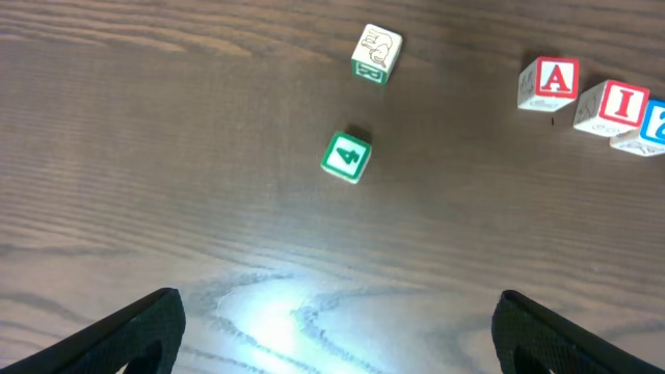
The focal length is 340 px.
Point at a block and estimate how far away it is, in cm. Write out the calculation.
Pixel: (548, 87)
Opposite edges: (547, 111), (549, 57)
Size in the image = √((549 - 547)² + (111 - 57)²) = 54 px
True size ≈ 4.1 cm
Distance from the camera = focal length · true size / size in the image = 340 · 4.1 / 54 = 25.8 cm
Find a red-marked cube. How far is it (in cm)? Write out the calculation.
Pixel: (613, 104)
Opposite edges: (604, 137), (618, 81)
Size in the image = √((618 - 604)² + (137 - 81)²) = 58 px
True size ≈ 4.2 cm
Distance from the camera = focal length · true size / size in the image = 340 · 4.2 / 58 = 24.6 cm
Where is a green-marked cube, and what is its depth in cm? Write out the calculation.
Pixel: (349, 151)
Opposite edges: (327, 148), (366, 166)
Size in the image = √((366 - 327)² + (166 - 148)²) = 43 px
True size ≈ 3.2 cm
Distance from the camera = focal length · true size / size in the image = 340 · 3.2 / 43 = 25.3 cm
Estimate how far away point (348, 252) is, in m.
0.276
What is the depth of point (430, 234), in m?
0.272
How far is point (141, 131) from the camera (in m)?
0.298
